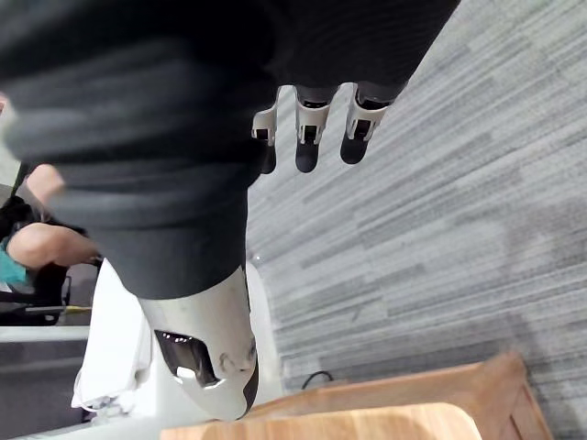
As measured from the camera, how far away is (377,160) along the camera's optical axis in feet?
2.620

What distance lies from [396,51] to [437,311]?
2.203ft

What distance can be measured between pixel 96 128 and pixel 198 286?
0.038m

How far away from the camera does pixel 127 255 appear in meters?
0.061

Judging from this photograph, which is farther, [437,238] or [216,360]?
[437,238]

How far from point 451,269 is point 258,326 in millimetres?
552

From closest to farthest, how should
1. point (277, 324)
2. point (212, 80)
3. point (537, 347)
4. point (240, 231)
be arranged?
point (212, 80)
point (240, 231)
point (537, 347)
point (277, 324)

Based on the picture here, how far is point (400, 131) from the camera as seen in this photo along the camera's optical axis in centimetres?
76.6

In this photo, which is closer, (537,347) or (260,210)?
(537,347)

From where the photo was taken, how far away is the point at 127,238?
0.190 feet

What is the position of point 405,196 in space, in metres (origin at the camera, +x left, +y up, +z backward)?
(-0.314, 0.088, -0.720)

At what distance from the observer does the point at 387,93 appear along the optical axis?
10.9 cm

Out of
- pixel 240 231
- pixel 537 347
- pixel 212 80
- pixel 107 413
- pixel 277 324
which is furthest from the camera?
pixel 277 324

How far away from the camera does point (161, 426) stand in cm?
54.6

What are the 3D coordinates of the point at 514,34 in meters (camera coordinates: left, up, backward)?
(-0.515, 0.441, -0.609)

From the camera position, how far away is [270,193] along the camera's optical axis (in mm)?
1119

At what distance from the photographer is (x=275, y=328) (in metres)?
0.914

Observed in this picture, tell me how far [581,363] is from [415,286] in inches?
11.64

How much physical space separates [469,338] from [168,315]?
2.198 ft

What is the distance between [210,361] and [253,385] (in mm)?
34

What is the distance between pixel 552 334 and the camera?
47.6 cm

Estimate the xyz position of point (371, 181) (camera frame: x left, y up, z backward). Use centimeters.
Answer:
(-24.8, 14.1, -80.1)

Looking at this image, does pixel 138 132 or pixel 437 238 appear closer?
pixel 138 132
